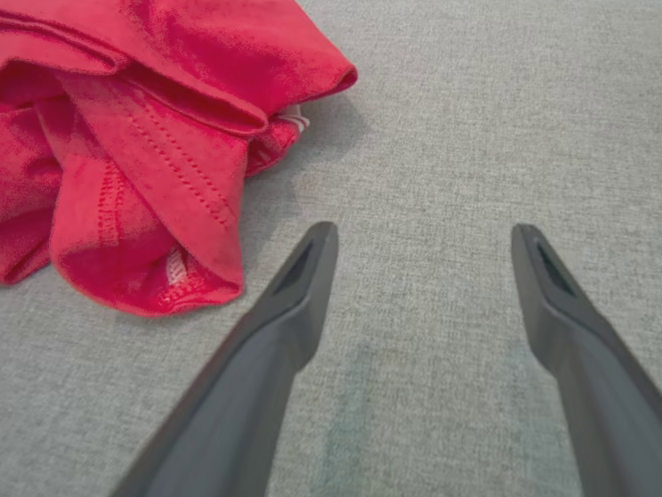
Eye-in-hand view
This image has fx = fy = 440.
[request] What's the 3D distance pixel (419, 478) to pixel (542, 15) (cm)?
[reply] 25.3 cm
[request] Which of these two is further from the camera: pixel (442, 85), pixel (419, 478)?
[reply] pixel (442, 85)
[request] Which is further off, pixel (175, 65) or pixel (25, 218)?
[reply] pixel (25, 218)
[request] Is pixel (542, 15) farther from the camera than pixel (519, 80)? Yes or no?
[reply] yes
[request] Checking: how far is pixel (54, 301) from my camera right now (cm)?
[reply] 17.5 cm
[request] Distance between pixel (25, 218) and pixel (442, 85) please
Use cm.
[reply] 17.8 cm
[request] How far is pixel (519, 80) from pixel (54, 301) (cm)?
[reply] 21.6 cm
